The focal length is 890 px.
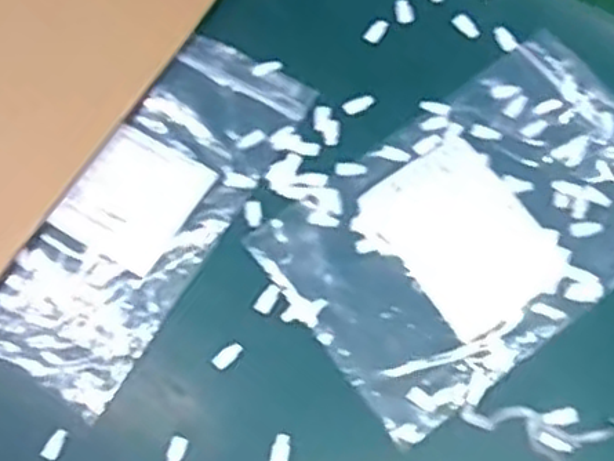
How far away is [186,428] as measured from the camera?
317 mm

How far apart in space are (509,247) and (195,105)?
138mm

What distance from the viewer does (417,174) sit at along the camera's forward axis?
346 millimetres

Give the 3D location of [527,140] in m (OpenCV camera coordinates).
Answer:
(0.088, -0.036, 0.353)

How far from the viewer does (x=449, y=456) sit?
0.310m

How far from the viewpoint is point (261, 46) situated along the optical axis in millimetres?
373

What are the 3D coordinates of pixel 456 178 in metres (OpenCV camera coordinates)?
(0.058, -0.020, 0.346)

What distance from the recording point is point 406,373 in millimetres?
320

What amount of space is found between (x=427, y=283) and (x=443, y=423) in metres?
0.052

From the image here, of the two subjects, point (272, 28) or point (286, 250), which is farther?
point (272, 28)

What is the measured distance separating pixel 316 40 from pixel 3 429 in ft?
0.644

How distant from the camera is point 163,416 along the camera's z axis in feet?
1.043

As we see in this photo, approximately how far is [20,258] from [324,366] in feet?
0.406

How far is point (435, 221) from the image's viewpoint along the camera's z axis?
340 millimetres

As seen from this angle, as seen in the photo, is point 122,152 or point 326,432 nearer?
point 326,432

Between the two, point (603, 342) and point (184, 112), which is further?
point (184, 112)

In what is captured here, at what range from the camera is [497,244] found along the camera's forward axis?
0.334 metres

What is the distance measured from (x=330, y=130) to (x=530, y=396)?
0.129 metres

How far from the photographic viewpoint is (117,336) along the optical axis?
32.8cm

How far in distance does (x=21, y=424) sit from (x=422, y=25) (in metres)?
0.223

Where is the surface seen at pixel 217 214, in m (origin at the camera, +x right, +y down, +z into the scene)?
(-0.035, -0.006, 0.344)
